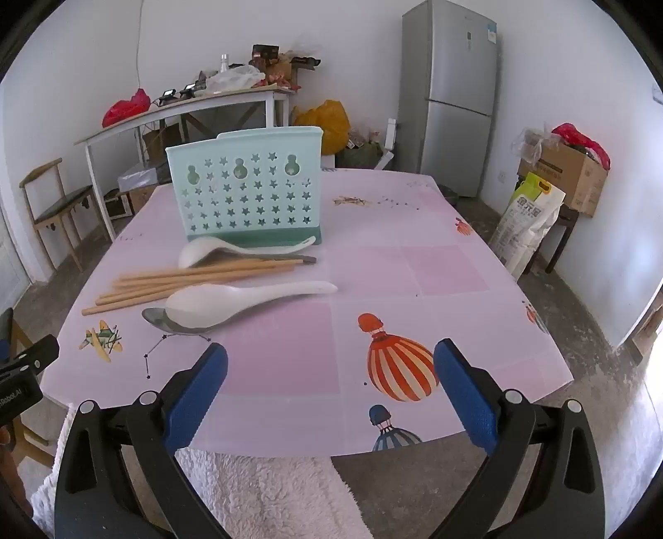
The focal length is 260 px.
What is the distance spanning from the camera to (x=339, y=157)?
180.1 centimetres

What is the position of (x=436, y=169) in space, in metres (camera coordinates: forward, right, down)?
(1.658, 0.795, -0.770)

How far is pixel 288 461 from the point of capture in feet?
0.52

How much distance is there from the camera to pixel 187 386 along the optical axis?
72 millimetres

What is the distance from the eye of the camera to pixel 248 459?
0.15m

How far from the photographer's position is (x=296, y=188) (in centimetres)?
30.9

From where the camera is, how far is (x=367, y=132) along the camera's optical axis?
1.98 meters

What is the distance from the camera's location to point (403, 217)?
45.1cm

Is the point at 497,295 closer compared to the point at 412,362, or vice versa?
the point at 412,362

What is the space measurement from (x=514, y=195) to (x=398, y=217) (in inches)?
37.99

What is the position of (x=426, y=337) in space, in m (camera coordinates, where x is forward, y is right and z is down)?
(0.246, 0.101, 0.067)

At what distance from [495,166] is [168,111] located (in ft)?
7.09

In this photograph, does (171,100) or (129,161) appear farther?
(129,161)

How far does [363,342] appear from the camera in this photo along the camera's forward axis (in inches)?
9.49

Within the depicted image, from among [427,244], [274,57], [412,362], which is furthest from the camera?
[274,57]

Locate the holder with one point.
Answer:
(245, 191)

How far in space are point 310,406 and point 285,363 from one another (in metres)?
0.05

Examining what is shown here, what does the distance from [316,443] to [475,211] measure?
1983 mm
